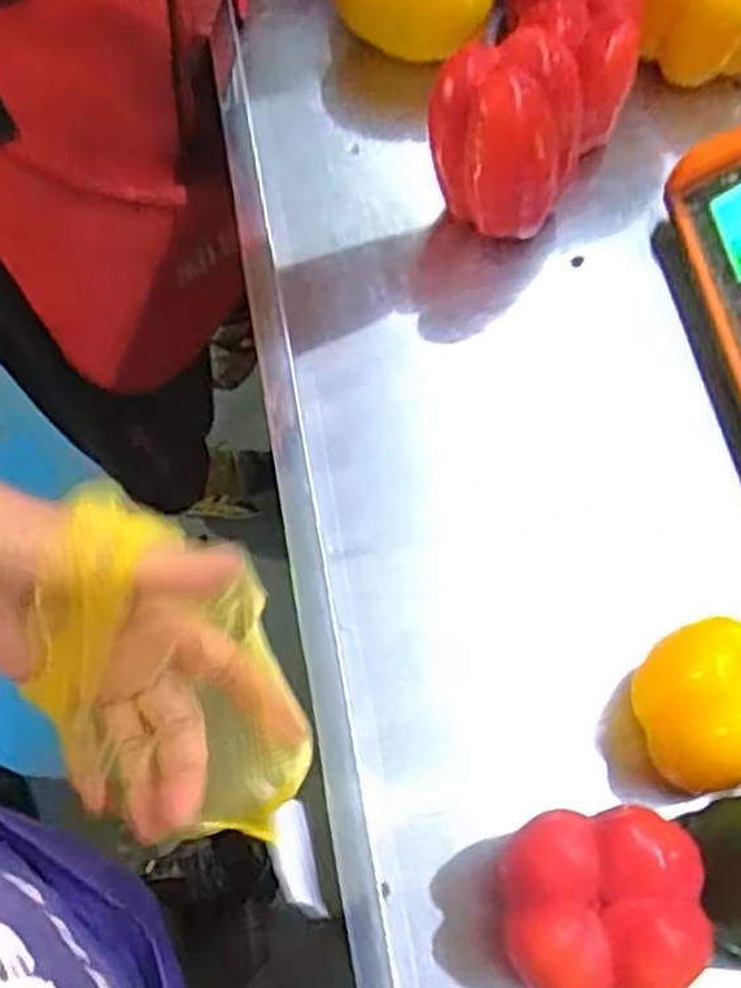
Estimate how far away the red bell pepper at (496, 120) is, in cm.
51.4
